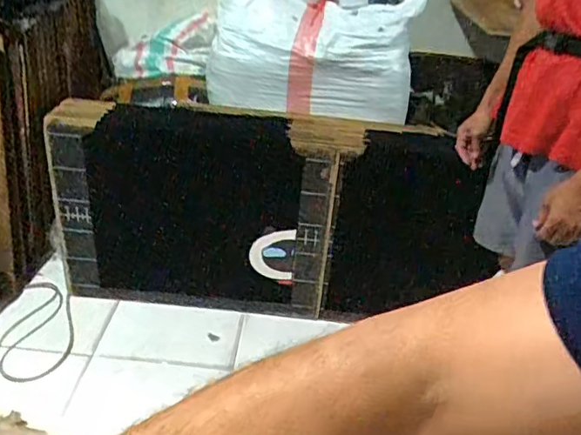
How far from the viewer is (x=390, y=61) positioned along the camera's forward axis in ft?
4.694

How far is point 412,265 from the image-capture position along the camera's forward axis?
5.472 feet

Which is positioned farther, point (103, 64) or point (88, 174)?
point (103, 64)

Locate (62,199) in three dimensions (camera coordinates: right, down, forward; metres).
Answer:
(-0.652, -0.051, 1.583)

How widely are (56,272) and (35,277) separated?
8.4 centimetres

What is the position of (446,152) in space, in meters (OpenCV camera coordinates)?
(0.434, -0.181, 1.545)

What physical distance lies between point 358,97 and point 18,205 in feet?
3.593

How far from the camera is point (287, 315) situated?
1.759m

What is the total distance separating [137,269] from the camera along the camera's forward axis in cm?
171.7

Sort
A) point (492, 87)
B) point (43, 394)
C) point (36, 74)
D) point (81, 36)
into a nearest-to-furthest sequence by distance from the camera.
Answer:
point (492, 87), point (43, 394), point (36, 74), point (81, 36)

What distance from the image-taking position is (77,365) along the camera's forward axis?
1.519m

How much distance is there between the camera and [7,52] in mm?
1493

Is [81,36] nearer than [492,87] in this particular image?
No

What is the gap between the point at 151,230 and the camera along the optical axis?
64.93 inches

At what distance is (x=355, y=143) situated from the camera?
4.912 ft

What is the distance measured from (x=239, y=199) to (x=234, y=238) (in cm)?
12.9

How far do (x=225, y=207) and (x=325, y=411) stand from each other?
136.1 centimetres

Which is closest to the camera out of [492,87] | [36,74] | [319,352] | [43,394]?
[319,352]

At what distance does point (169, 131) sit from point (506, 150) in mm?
847

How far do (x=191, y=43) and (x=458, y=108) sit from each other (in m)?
1.172

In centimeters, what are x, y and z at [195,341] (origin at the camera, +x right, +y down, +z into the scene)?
(-27.8, 36.3, 162.1)

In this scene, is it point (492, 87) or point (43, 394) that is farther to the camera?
point (43, 394)

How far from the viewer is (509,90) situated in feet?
4.102
